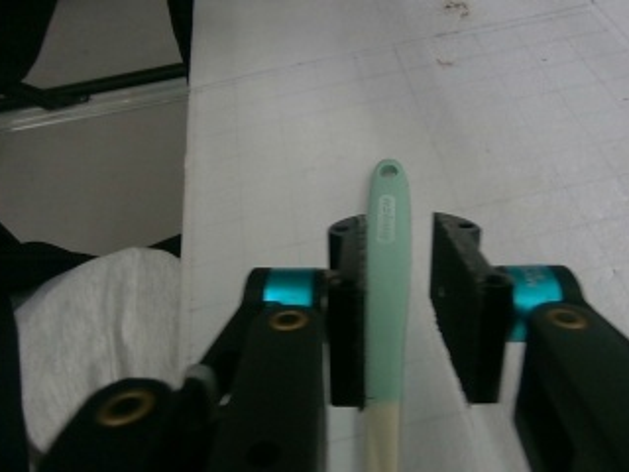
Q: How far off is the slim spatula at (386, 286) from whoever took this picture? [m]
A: Approximately 0.156 m.
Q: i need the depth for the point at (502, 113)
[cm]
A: Approximately 20.4 cm.
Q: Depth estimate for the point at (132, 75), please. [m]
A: Approximately 1.237 m.
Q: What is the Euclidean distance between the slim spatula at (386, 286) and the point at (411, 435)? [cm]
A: Approximately 5.1 cm.
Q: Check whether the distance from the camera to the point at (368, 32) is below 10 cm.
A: No.
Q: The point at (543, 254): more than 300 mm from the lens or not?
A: No.
